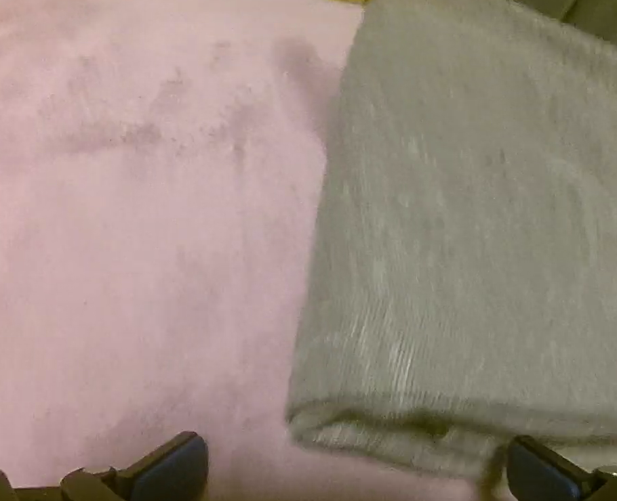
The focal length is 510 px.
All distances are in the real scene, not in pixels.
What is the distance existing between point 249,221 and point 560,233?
0.128m

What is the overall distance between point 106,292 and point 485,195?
0.149m

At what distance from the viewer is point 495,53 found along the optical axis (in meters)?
0.241

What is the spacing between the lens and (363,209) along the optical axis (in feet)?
0.560

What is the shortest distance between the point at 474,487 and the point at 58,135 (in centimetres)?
24.5

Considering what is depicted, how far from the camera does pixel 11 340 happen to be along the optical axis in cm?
15.8

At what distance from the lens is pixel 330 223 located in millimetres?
173

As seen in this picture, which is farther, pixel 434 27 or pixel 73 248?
pixel 434 27

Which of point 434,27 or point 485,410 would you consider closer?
point 485,410

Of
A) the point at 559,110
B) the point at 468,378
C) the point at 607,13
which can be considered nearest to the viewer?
the point at 468,378

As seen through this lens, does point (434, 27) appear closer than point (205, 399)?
No

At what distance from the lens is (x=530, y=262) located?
17.5 centimetres

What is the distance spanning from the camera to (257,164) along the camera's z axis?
23.4 cm

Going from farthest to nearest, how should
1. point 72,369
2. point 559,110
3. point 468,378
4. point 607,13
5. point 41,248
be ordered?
point 607,13
point 559,110
point 41,248
point 72,369
point 468,378

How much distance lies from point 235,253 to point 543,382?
12.3cm

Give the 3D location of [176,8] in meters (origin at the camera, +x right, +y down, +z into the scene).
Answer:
(-0.101, -0.184, 0.342)

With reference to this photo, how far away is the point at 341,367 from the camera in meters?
0.135

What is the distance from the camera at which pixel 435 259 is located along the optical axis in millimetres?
158

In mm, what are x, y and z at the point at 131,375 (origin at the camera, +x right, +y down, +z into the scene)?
(-60, 40, 158)

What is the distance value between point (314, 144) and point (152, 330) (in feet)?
0.417

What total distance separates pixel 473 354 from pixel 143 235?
13.4cm

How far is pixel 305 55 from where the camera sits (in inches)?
12.24

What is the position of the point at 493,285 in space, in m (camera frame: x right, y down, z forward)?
(0.059, 0.010, 0.155)
